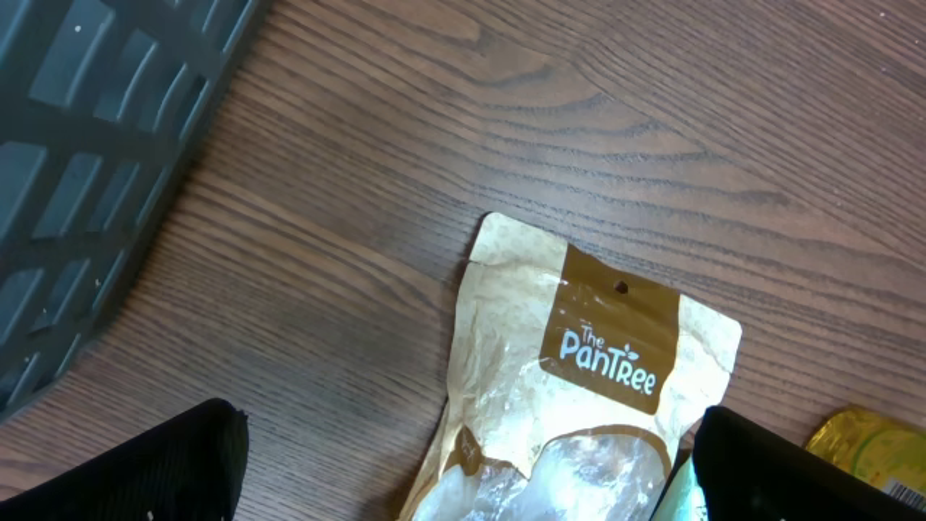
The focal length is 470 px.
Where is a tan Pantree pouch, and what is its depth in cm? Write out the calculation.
Position in the image: (593, 355)
Opposite edges: (448, 366), (686, 429)
Size in the image = sqrt((686 - 448)^2 + (429 - 366)^2) = 246 px
True size: about 12.3 cm
Distance from the camera = focal length * true size / size in the image = 470 * 12.3 / 246 = 23.5 cm
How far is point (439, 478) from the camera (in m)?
0.214
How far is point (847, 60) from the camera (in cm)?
24.7
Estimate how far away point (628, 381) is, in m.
0.218
